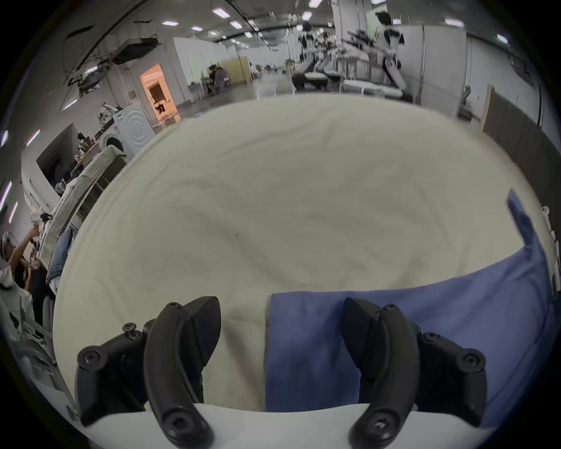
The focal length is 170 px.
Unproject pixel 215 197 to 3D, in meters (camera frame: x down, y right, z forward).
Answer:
(-0.033, -0.078, 0.187)

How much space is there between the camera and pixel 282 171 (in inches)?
7.85

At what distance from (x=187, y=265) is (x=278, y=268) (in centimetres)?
8.6

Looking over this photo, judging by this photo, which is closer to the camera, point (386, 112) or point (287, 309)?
point (287, 309)

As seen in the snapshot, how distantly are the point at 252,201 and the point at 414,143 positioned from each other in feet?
1.03

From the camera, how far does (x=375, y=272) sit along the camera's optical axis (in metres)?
0.11

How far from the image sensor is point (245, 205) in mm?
171

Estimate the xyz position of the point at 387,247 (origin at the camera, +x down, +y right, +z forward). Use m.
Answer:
(0.018, 0.089, 0.120)

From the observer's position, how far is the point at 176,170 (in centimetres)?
25.8

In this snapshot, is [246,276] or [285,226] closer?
[246,276]

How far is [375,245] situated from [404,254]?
1.11 inches

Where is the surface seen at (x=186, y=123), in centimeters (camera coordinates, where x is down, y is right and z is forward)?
(-41.6, -38.6, 52.6)

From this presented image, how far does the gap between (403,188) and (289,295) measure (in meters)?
0.17

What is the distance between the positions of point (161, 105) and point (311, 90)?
627.6 cm

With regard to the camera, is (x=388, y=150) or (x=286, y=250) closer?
(x=286, y=250)

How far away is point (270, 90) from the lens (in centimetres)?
324.5

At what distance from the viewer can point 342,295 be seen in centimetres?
9.9

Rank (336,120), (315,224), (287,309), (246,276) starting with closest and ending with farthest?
(287,309), (246,276), (315,224), (336,120)

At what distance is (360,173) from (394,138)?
0.536ft

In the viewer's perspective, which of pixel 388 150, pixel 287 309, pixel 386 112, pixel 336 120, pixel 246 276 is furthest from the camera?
pixel 386 112

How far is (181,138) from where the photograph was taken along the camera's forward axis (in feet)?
1.27

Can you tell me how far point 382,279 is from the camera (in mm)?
105

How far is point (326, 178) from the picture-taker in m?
0.18
